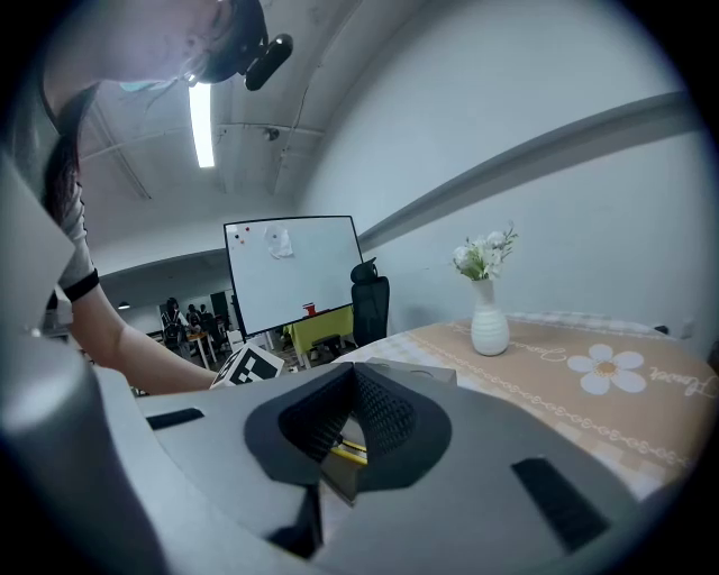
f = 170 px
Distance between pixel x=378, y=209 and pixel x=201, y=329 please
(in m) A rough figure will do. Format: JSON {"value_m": 4.5}
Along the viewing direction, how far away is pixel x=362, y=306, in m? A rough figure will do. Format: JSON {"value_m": 1.3}
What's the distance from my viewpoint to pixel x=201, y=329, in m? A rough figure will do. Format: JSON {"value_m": 3.1}
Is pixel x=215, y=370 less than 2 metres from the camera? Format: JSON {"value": false}
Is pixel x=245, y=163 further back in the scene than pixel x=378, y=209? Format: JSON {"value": true}
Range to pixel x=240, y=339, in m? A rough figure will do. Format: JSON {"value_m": 1.4}
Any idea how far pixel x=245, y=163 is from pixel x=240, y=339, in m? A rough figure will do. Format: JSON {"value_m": 2.7}
